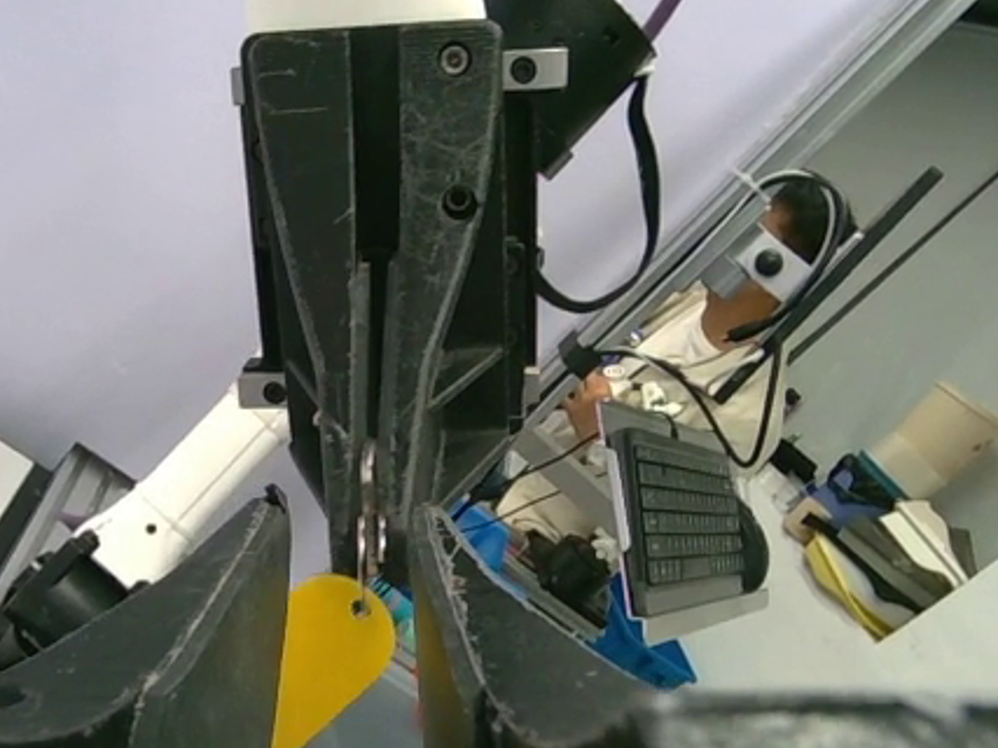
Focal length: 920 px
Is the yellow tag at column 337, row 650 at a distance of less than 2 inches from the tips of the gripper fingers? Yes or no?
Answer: yes
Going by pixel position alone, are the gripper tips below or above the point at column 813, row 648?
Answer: above
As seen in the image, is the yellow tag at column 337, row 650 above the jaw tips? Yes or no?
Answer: no
